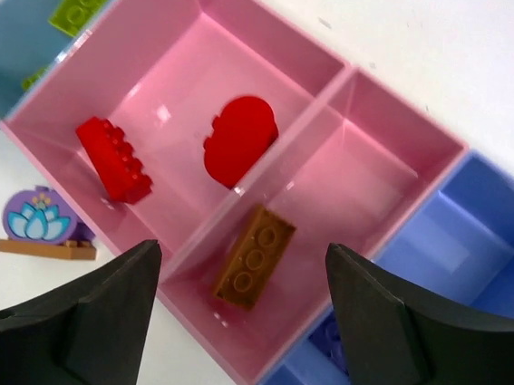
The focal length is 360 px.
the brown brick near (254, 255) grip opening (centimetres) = 3.2
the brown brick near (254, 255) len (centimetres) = 6.9
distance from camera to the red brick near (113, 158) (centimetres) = 25.3
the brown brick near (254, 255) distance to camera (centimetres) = 24.8
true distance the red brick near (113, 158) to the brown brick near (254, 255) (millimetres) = 120
